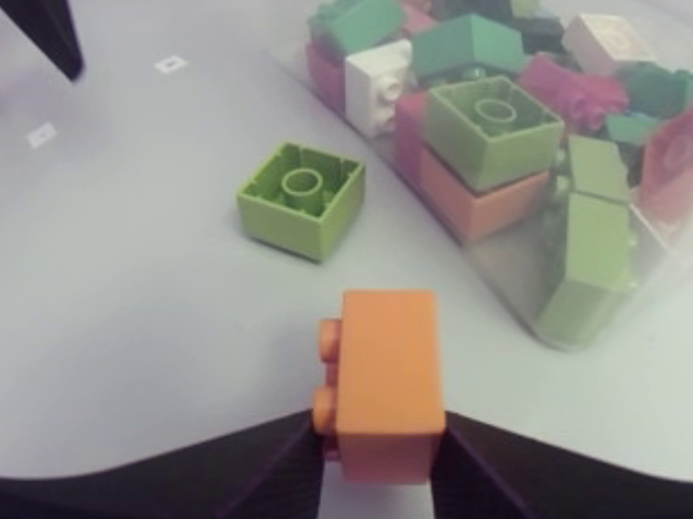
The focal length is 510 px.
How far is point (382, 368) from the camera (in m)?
0.092
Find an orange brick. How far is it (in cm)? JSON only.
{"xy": [391, 377], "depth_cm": 9.1}
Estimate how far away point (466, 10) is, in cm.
11.5
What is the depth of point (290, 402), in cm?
14.0
